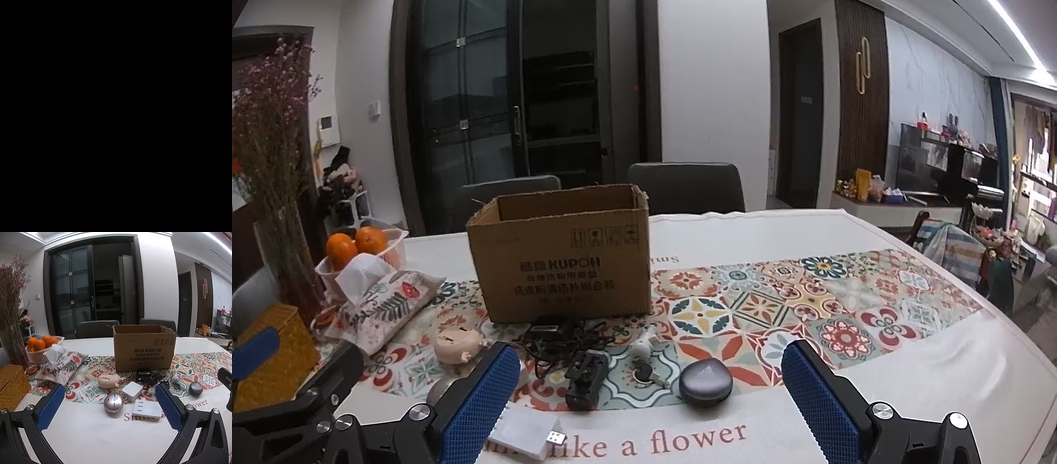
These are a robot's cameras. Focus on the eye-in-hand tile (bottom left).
**Question:** How long would the pink round case at 108,380 be if I held it up to a ruler? I need it in mm. Leave out the unit.
**Answer:** 69

**Question:** Depth of the white plug cube at 132,390 from the viewer? I need it in mm. Leave out the unit.
**Answer:** 296

**Question:** Depth estimate for the flat white charger at 146,410, please. I need it in mm. Leave out the unit.
**Answer:** 234

**Question:** How far would I have to move to get from the flat white charger at 146,410 to the table at 103,433 in a straight line? I need it in mm. Leave out the unit.
**Answer:** 118

